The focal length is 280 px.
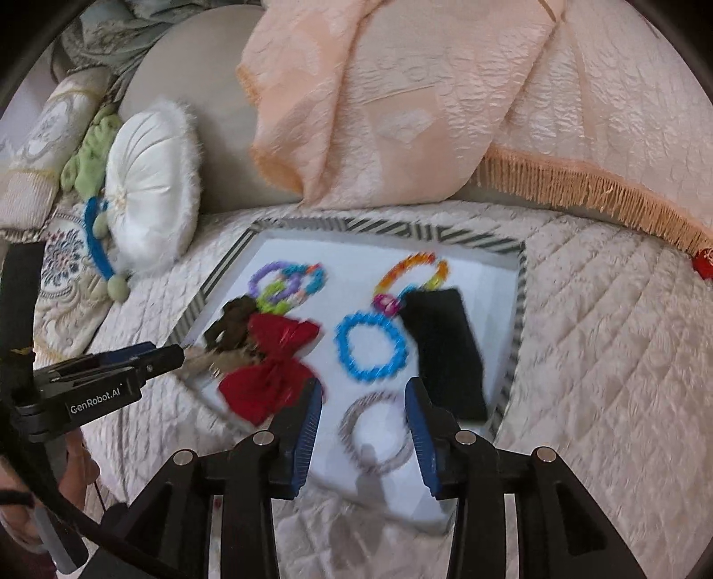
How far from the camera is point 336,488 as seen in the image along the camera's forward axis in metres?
0.169

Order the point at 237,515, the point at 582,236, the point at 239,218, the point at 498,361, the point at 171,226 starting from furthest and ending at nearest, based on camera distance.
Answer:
1. the point at 239,218
2. the point at 171,226
3. the point at 582,236
4. the point at 498,361
5. the point at 237,515

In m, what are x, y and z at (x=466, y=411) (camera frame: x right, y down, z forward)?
(0.067, 0.059, 0.155)

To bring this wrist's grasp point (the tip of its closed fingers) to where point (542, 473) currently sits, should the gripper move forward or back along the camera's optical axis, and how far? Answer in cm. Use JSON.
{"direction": "back", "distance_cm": 7.6}

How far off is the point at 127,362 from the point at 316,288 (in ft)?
0.627

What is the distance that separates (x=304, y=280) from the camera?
293 millimetres

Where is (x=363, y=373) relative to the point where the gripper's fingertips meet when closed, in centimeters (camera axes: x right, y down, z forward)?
(0.3, 0.7, 8.0)

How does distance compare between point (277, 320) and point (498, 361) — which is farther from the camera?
point (277, 320)

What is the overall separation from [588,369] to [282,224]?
361 millimetres

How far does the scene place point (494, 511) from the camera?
4.4 cm

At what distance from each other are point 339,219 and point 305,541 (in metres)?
0.299

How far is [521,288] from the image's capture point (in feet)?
0.591

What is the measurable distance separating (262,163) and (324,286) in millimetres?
212

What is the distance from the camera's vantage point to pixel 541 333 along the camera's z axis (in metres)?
0.186

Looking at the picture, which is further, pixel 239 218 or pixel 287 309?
pixel 239 218

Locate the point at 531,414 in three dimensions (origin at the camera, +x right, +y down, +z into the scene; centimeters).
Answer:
(12.1, 6.9, 15.7)

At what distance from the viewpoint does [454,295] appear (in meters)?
0.196

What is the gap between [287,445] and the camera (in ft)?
0.244

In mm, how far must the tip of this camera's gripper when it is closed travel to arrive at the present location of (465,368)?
70

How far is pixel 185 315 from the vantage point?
280 millimetres

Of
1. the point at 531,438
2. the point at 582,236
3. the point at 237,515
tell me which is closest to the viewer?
the point at 237,515

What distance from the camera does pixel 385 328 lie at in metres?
0.225

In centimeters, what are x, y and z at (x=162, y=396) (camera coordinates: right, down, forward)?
(-24.5, 10.0, 27.0)

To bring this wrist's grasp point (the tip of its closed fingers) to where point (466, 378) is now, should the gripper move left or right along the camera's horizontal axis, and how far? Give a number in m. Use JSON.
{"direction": "right", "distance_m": 0.064}

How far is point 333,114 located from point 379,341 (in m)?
0.267

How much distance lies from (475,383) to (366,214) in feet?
0.867

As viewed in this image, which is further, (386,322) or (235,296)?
(235,296)
